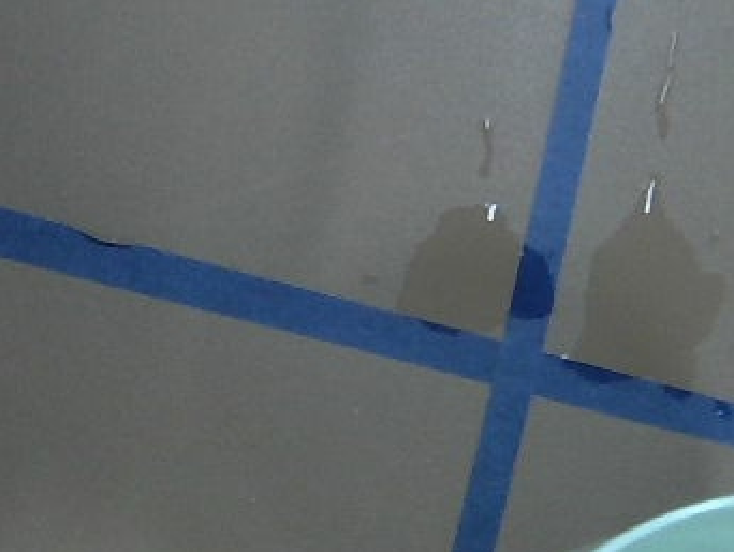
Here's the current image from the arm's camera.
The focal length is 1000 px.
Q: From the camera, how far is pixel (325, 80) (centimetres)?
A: 22.0 cm.
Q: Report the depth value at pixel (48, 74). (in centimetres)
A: 20.8 cm.
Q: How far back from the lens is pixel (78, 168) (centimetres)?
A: 20.7 cm.
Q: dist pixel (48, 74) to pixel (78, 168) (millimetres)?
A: 20 mm.
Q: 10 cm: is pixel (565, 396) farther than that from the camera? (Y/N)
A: Y.
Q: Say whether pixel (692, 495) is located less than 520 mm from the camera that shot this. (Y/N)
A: Y.
